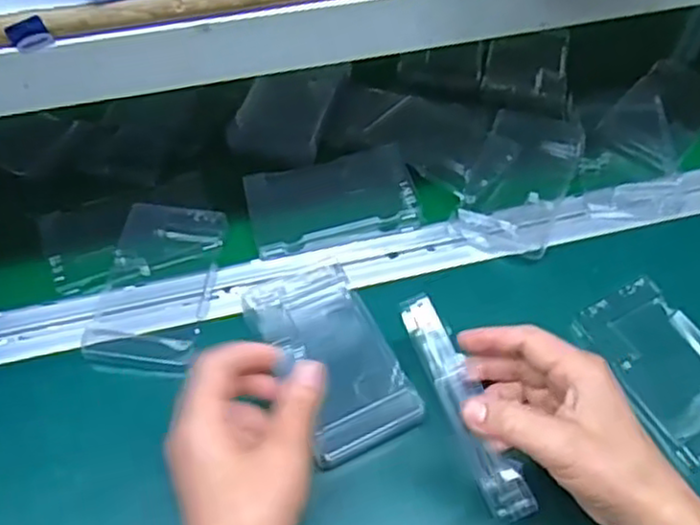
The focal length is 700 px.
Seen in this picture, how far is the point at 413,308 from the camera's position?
1.282 ft

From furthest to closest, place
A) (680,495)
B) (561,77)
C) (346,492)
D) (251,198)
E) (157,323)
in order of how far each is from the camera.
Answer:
1. (561,77)
2. (251,198)
3. (157,323)
4. (346,492)
5. (680,495)

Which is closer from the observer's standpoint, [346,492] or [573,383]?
[573,383]

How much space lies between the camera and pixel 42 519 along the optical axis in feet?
1.35

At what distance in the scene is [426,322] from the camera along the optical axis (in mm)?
390

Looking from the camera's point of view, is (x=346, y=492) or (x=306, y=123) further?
(x=306, y=123)

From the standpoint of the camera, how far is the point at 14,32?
0.33 metres

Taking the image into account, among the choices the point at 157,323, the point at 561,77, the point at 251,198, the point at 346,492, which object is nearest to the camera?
the point at 346,492

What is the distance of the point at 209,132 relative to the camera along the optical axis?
1.874ft

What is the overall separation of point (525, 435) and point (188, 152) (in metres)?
0.35

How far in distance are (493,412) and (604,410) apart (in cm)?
6.1

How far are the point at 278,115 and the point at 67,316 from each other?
0.762ft

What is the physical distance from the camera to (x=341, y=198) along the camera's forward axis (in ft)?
1.81

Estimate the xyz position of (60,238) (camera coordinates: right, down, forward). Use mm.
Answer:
(-216, -18, 525)

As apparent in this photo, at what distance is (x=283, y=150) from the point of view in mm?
577

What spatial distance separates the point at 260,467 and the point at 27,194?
337 millimetres

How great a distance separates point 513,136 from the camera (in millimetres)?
576

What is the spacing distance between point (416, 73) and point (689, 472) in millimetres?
386

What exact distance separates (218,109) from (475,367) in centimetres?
30.0

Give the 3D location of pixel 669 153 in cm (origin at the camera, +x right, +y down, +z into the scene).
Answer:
(26.4, -9.0, 57.9)

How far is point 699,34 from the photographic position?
89.2cm

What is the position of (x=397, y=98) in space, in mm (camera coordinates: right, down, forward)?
(41, -141, 602)
